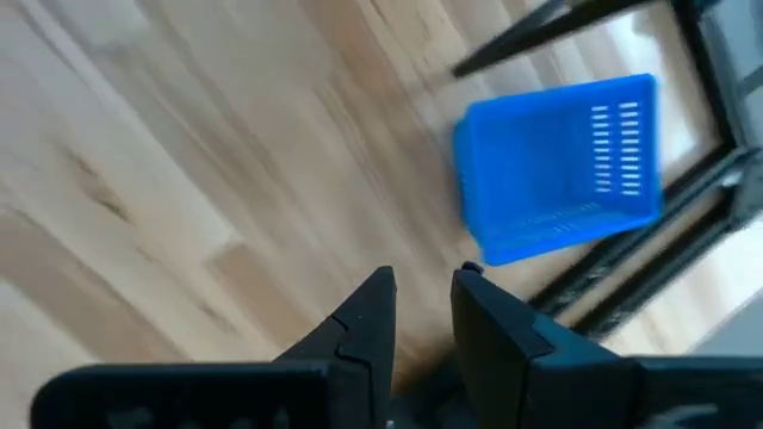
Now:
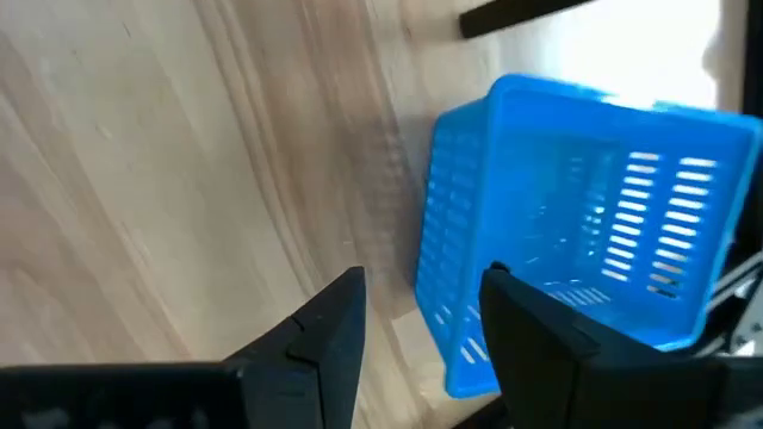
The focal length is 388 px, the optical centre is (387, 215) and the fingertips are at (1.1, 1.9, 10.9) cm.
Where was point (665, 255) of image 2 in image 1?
[627, 168]
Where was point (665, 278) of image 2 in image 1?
[631, 183]
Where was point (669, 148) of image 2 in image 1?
[607, 102]
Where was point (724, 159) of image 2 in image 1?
[640, 99]
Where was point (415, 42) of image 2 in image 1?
[432, 90]
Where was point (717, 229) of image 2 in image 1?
[649, 143]
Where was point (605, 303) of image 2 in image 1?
[596, 208]
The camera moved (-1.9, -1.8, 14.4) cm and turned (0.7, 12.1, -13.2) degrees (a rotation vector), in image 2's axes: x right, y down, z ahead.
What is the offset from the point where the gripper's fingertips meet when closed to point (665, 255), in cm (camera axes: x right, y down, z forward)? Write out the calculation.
In image 1: (627, 168)
Lens distortion: small
Without the rotation = (627, 168) rotated by (-0.7, -12.1, 13.2) degrees = (529, 219)
Shift in x = 529 - 665 = -136 px
Pixels from centre = 529 - 387 = 142 px
Depth = (focal length * move right - pixels from centre * move ahead) / shift = (388 * (-1.9) - 142 * 14.4) / (-136) = (-737.2 - 2044.8) / (-136) = -2782 / (-136) = 20.5 cm
Right of the camera ~ 15.0 cm
Down from the camera ~ 2.1 cm
From the fingertips = (right, down, depth) - fingertips = (15.0, 2.1, 20.5) - (1.1, 1.9, 10.9) = (13.9, 0.2, 9.6) cm
Between the fingers? no
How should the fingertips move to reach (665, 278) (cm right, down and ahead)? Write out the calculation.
In image 1: (631, 183)
Lens distortion: small
Without the rotation = (631, 183) rotated by (-0.7, -12.1, 13.2) degrees = (529, 233)
Shift in x = 529 - 665 = -136 px
Pixels from centre = 529 - 387 = 142 px
Depth = (focal length * move right - pixels from centre * move ahead) / shift = (388 * (-1.9) - 142 * 14.4) / (-136) = (-737.2 - 2044.8) / (-136) = -2782 / (-136) = 20.5 cm
Right of the camera ~ 15.0 cm
Down from the camera ~ 3.3 cm
From the fingertips = (right, down, depth) - fingertips = (15.0, 3.3, 20.5) - (1.1, 1.9, 10.9) = (13.9, 1.4, 9.6) cm
Between the fingers? no
